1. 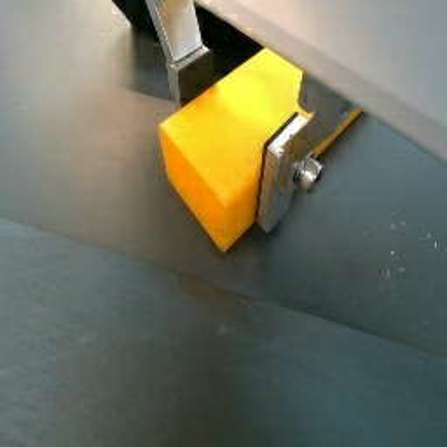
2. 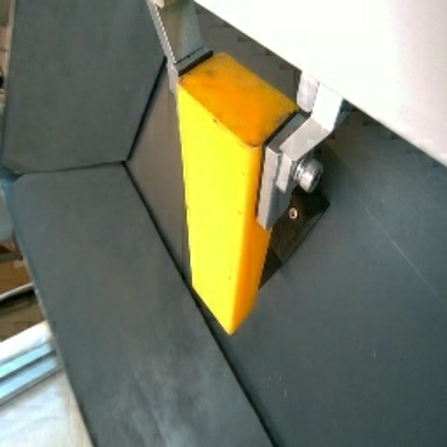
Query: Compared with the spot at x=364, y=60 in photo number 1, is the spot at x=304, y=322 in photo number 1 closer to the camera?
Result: No.
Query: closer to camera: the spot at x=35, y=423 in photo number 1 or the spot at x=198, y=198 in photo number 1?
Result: The spot at x=35, y=423 in photo number 1.
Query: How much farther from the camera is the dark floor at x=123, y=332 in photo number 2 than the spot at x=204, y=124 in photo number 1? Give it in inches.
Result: 11.4in.
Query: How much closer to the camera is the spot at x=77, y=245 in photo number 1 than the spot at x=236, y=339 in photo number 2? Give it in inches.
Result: 10.9in.
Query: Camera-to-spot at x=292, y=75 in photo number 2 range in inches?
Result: 12.1in.
